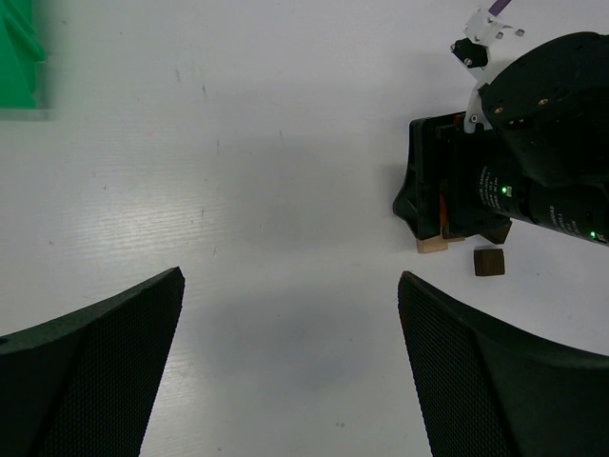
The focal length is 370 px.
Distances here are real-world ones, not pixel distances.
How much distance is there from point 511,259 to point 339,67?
29.9cm

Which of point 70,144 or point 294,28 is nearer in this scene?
point 70,144

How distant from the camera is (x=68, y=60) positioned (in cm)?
34.3

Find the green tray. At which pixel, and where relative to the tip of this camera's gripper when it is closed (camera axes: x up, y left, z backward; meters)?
(18, 57), offset (0.158, 0.225, -0.150)

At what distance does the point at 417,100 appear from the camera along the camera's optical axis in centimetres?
42.5

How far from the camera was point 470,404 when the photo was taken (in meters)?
0.082

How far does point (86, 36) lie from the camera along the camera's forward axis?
34.8 cm

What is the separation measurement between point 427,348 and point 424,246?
30.3 centimetres

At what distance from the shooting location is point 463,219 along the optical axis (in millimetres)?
299

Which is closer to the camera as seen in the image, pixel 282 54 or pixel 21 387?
pixel 21 387

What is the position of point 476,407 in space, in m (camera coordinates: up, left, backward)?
(-0.038, -0.037, -0.080)

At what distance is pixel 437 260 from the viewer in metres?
0.414

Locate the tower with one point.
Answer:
[431, 246]

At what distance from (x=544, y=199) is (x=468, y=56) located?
0.406ft

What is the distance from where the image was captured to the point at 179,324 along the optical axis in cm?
34.6

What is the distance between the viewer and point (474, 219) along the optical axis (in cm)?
30.2

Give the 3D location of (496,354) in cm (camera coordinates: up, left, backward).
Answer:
(-2.4, -3.8, -7.2)

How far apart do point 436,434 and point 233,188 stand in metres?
0.302

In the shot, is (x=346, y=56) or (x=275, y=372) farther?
(x=346, y=56)
